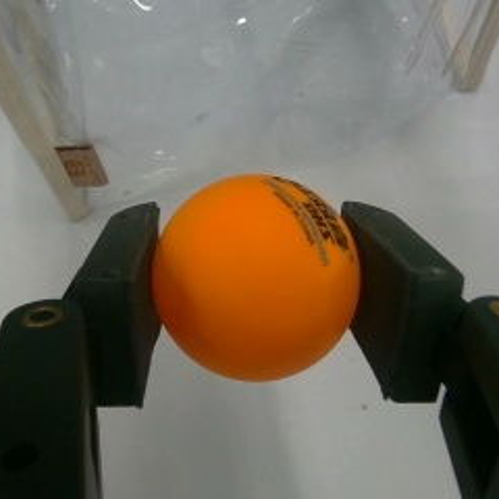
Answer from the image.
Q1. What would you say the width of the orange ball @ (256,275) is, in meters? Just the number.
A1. 0.041

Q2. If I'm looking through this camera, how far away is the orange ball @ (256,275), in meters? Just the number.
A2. 0.082

